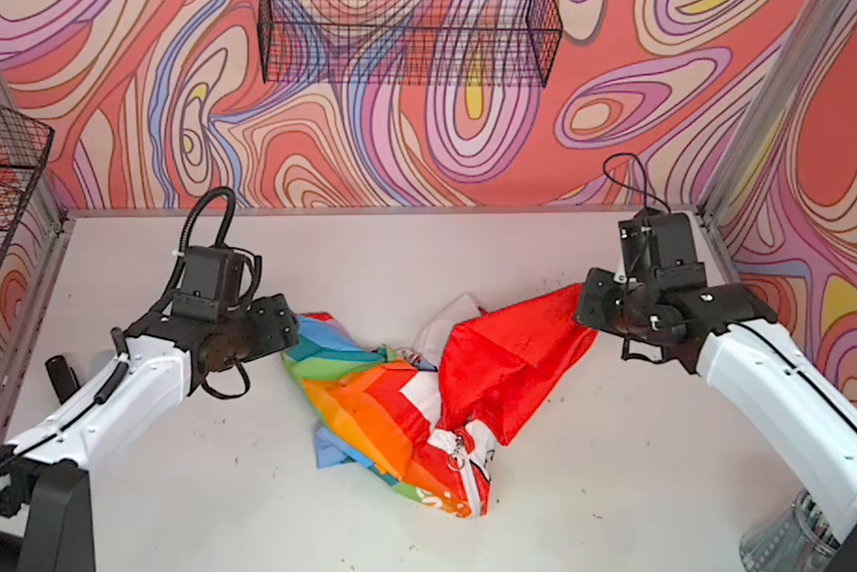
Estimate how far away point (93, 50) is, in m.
1.02
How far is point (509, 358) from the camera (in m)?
0.88
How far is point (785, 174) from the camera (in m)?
1.06
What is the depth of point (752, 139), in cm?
112.6
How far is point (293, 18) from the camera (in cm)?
100.0
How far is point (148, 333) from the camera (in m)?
0.64
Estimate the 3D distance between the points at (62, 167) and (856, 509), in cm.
115.9
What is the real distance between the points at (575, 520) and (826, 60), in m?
0.73
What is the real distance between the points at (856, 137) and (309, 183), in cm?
80.0
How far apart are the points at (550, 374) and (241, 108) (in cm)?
62.3
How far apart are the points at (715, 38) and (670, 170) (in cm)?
25.7
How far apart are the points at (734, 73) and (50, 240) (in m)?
1.18
